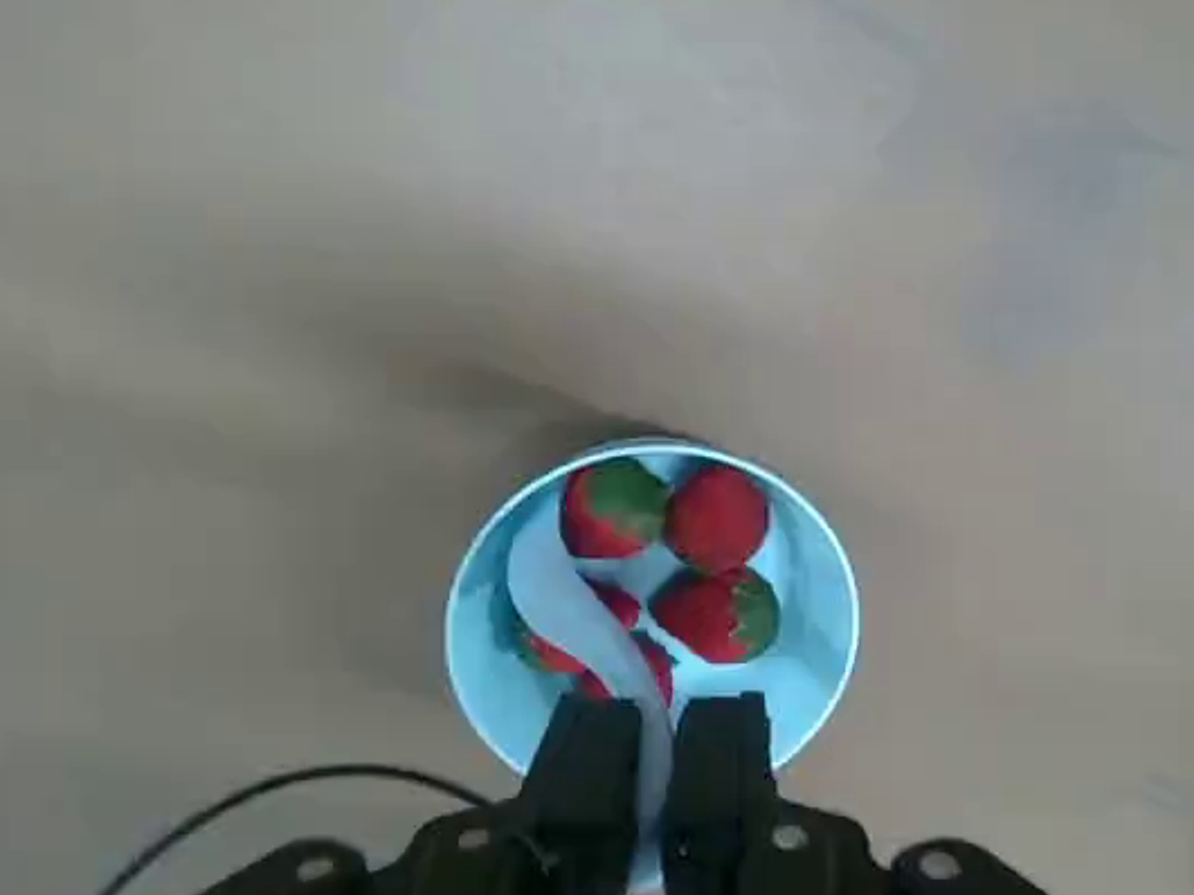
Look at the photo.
approx. length of the strawberry at (722, 615): 3.9 centimetres
the strawberry at (722, 615) aperture needed: 2.7 centimetres
measured distance the strawberry at (722, 615) to the blue bowl at (509, 698): 6.9 centimetres
